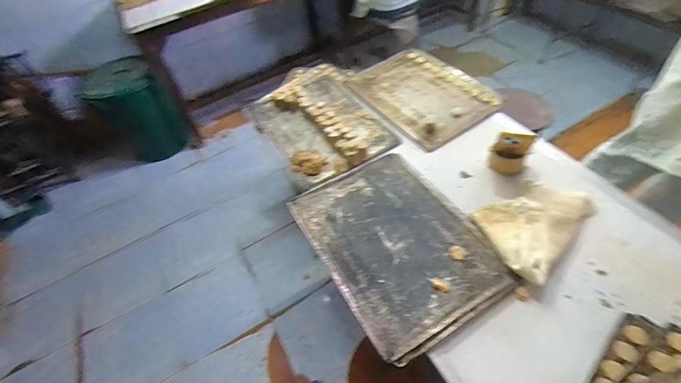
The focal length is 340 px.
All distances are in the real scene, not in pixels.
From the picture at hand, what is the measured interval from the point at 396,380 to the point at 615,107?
5.909 feet

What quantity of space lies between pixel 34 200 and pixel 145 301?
3.748 ft

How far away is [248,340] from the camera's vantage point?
4.930ft

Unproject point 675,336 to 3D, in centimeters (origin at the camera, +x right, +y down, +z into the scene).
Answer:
(57.8, 25.0, 59.5)

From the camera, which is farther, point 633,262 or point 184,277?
point 184,277

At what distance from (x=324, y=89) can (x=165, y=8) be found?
154.7 cm

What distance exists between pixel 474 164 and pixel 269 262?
1178 mm

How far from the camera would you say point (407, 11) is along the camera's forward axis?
224.7 cm

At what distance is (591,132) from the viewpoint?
1.658 meters

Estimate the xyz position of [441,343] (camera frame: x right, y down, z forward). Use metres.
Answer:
(0.194, 0.291, 0.661)

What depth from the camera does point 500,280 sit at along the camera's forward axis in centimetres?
71.3

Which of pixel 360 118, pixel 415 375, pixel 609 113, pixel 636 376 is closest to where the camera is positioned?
pixel 636 376

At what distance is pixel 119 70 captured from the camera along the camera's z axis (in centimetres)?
202.2

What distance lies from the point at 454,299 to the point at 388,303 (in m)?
0.134

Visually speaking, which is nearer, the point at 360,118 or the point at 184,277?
the point at 360,118

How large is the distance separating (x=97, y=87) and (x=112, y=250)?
3.248ft

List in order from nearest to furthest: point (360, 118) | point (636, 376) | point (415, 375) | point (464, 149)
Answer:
point (636, 376)
point (415, 375)
point (464, 149)
point (360, 118)

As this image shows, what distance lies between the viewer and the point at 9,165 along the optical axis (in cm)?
197.7

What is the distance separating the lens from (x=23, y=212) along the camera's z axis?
7.047 feet

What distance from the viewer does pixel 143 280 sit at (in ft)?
5.961

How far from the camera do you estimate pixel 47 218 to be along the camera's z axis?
2111 millimetres

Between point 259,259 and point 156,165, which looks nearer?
point 259,259

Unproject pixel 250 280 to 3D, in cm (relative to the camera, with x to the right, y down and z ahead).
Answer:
(-45.1, 44.5, 172.8)
